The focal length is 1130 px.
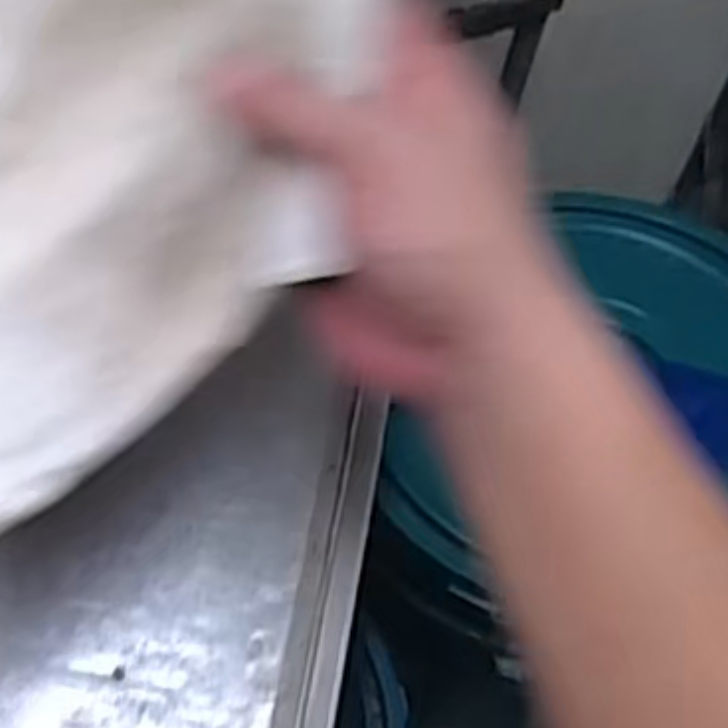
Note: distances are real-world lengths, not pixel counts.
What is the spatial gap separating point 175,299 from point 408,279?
0.078m

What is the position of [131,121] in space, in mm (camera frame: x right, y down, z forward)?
(-75, -77, 367)

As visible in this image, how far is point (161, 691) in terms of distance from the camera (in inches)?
17.10

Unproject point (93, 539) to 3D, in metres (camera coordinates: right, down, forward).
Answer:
(-0.114, 0.074, 0.466)

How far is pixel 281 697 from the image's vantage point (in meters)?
0.437

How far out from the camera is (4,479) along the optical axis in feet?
1.179

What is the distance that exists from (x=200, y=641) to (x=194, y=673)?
0.014 meters

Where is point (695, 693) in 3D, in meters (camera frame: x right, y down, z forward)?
(0.088, 0.089, 0.311)

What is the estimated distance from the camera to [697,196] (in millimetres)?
1722

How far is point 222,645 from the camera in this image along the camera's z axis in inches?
17.64

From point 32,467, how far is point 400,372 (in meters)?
0.124

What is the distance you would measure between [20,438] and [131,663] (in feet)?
0.411

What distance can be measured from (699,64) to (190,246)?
1419 millimetres

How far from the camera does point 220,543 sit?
18.78 inches

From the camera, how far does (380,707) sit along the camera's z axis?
0.959m

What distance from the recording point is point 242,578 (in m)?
0.468

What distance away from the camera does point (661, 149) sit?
1.723 meters
